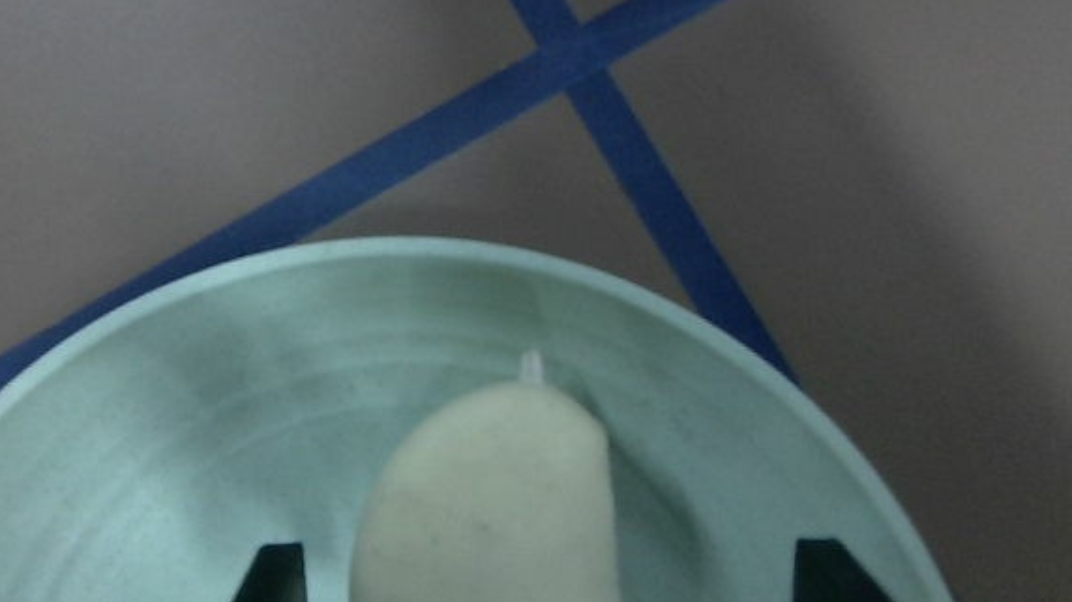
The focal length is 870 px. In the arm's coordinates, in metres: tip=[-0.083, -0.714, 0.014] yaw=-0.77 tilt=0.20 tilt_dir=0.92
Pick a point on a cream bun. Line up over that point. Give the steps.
Cream bun: at (491, 544)
Going straight down, the gripper lands at: (544, 567)
Error right in the picture ≈ -0.010 m
Error up in the picture ≈ 0.011 m
Picture right, in the arm's axes = (cos(yaw), sin(yaw)) = (cos(-0.77), sin(-0.77)) = (0.718, -0.696)
Picture up, in the arm's axes = (-sin(yaw), cos(yaw)) = (0.696, 0.718)
Move = error right * picture right + error up * picture up = -0.010 * (0.718, -0.696) + 0.011 * (0.696, 0.718) = (0.000, 0.015) m
New position = tip + move = (-0.083, -0.714) + (0.000, 0.015) = (-0.083, -0.699) m
Length of the move = sqrt(0.000^2 + 0.015^2) = 0.015 m
Already lined up (within 0.02 m)? 0.015 < 0.02, so yes
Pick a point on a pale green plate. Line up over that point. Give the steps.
Pale green plate: at (98, 497)
Going straight down, the gripper lands at: (544, 567)
Error right in the picture ≈ -0.085 m
Error up in the picture ≈ 0.013 m
Picture right, in the arm's axes = (cos(yaw), sin(yaw)) = (cos(-0.77), sin(-0.77)) = (0.718, -0.696)
Picture up, in the arm's axes = (-sin(yaw), cos(yaw)) = (0.696, 0.718)
Move = error right * picture right + error up * picture up = -0.085 * (0.718, -0.696) + 0.013 * (0.696, 0.718) = (-0.052, 0.068) m
New position = tip + move = (-0.083, -0.714) + (-0.052, 0.068) = (-0.135, -0.646) m
Length of the move = sqrt((-0.052)^2 + 0.068^2) = 0.086 m
Already lined up (within 0.02 m)? 0.086 >= 0.02, so no
